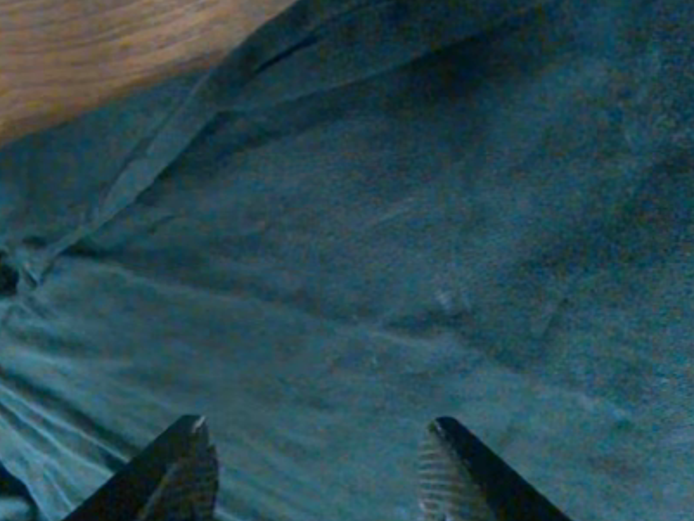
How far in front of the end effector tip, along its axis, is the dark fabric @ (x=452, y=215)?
0.073 metres
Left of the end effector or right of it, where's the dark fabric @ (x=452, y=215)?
right
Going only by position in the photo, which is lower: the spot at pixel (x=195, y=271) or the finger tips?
the finger tips
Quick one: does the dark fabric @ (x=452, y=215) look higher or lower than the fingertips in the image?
higher
